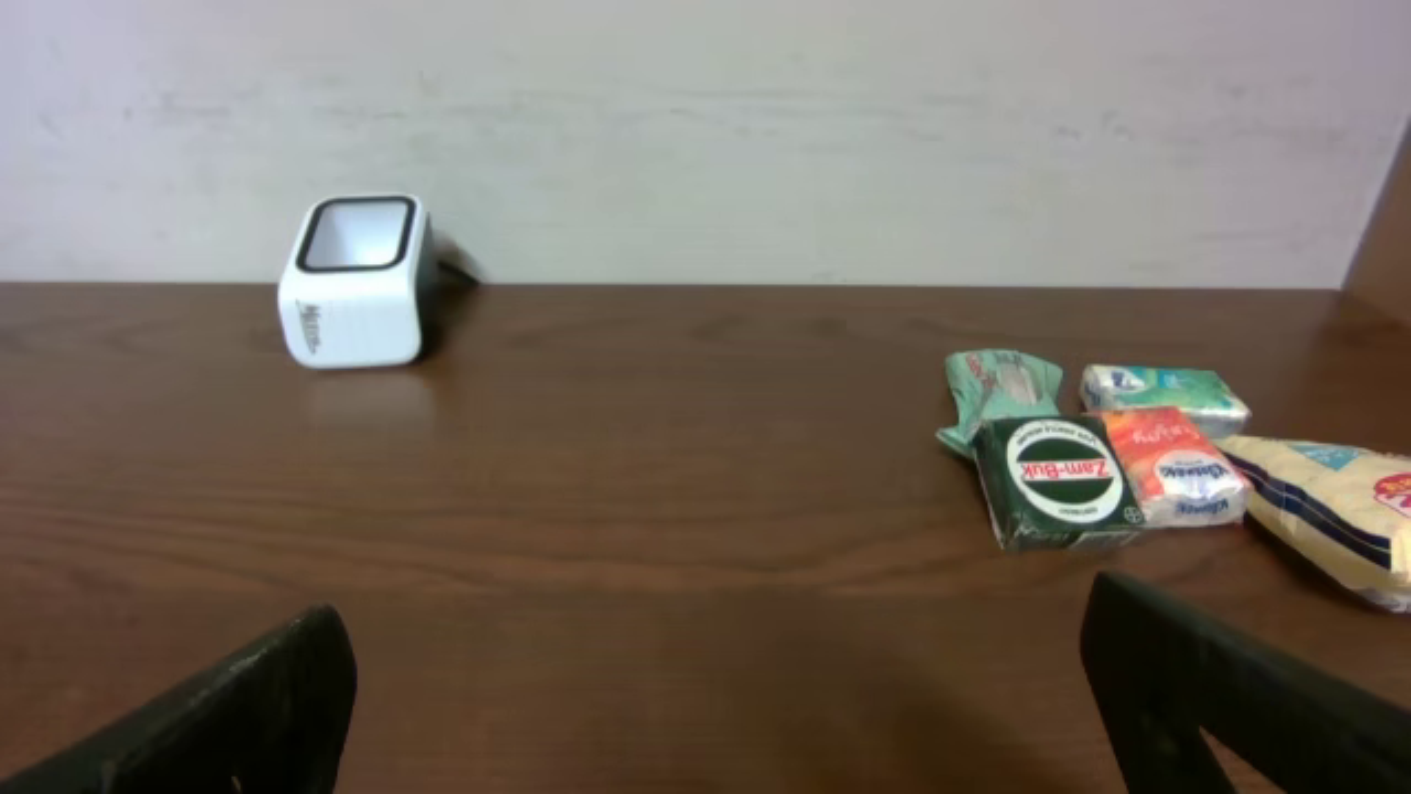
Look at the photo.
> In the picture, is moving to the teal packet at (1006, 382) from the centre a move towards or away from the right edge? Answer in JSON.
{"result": "towards"}
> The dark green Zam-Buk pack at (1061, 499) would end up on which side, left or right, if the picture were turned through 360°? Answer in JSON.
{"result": "right"}
